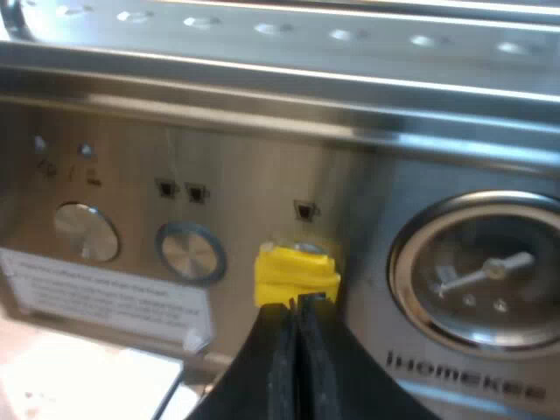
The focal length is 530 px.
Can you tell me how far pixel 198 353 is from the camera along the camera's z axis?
0.166m

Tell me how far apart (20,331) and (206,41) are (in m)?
0.455

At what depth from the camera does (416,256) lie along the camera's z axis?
4.83 inches

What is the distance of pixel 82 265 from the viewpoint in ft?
0.514

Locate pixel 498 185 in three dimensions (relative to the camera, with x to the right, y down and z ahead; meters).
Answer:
(0.042, -0.007, 0.107)

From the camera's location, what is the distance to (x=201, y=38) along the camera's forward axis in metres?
0.120

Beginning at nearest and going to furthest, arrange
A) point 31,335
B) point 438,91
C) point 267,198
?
point 438,91
point 267,198
point 31,335

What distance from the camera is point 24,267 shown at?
0.165 metres

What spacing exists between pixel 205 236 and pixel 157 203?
0.014 meters

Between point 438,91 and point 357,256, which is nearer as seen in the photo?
point 438,91

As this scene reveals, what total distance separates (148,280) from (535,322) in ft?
0.333

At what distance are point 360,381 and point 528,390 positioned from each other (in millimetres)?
78

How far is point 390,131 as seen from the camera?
0.106m

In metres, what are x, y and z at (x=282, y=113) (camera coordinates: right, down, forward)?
(-0.001, -0.022, 0.111)

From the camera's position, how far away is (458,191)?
11.0 cm

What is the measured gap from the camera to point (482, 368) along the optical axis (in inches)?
5.38

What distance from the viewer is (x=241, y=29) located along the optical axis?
0.406ft

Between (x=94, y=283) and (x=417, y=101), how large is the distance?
109 millimetres

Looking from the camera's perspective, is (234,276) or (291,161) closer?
(291,161)

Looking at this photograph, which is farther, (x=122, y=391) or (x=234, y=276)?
(x=122, y=391)

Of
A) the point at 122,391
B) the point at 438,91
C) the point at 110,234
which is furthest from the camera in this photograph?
the point at 122,391

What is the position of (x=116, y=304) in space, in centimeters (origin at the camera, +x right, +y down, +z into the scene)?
(-5.2, 2.6, 16.3)

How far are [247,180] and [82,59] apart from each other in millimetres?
44
